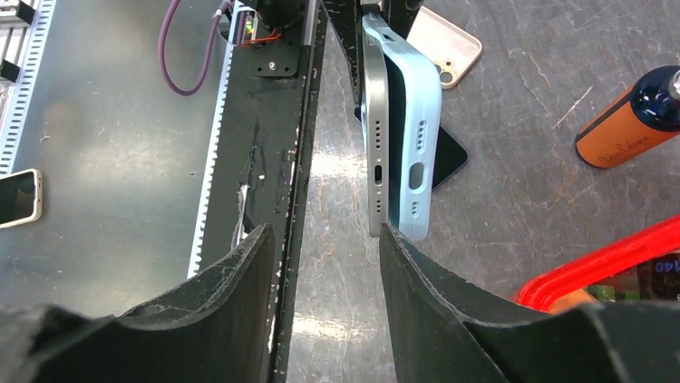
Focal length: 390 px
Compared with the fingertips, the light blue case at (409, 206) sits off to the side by 31 millimeters right.
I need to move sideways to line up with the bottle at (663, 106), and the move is 267 millimeters right.
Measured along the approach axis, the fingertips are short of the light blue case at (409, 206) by 6 millimeters.
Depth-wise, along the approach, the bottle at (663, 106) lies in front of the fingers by 163 millimeters.
